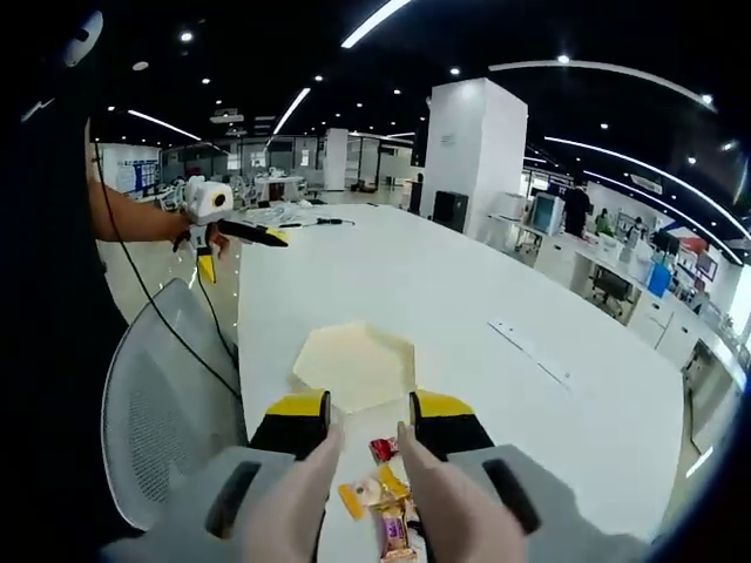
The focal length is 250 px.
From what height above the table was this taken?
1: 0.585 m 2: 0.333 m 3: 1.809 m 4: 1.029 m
2
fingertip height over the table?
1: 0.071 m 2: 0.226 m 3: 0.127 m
2
